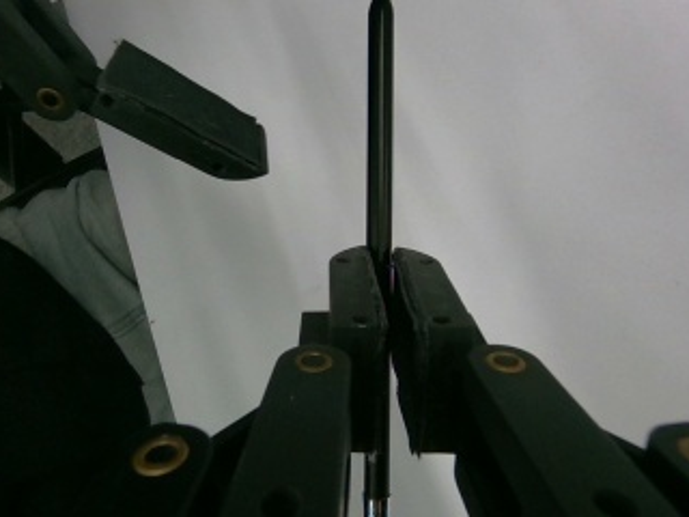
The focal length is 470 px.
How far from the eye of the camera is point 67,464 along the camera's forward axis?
0.815ft

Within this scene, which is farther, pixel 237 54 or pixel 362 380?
pixel 237 54

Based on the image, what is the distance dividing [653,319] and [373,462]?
5.22 inches

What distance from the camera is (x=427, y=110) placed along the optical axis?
0.654ft

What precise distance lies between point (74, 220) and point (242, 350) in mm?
227

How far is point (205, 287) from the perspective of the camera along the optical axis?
0.20m

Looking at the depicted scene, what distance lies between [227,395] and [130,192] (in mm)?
104

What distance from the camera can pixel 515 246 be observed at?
0.593 feet

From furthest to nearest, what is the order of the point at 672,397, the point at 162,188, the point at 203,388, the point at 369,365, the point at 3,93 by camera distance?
the point at 162,188 > the point at 203,388 > the point at 672,397 > the point at 3,93 > the point at 369,365

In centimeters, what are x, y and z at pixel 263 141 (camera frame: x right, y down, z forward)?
(-2.2, -3.2, 12.6)

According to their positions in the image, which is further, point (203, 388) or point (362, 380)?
point (203, 388)

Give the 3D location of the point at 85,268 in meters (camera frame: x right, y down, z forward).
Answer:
(-0.184, 0.007, 0.328)

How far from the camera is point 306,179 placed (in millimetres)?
201

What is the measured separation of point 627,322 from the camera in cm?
16.8

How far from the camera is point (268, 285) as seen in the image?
0.19 metres

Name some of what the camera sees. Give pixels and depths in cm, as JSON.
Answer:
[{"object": "thin black pen", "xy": [380, 130], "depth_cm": 8.7}]

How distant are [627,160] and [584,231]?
3.3cm

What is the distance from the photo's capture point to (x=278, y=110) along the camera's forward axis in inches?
8.30
